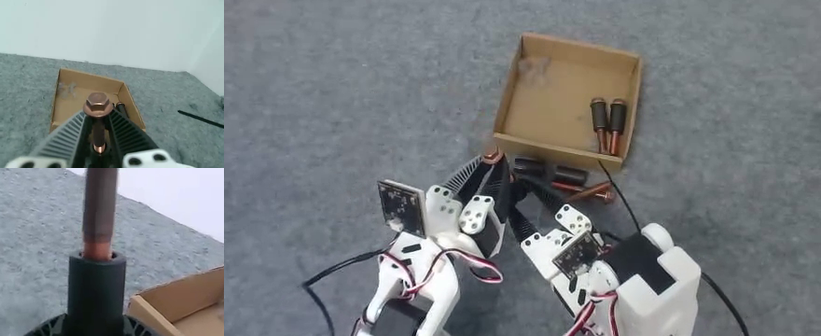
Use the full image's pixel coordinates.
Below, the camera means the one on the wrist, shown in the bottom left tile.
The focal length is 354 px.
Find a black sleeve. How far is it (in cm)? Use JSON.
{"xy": [95, 298], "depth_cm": 11.3}
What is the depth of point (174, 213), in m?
0.484
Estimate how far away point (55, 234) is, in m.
0.353
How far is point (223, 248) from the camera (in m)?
0.450
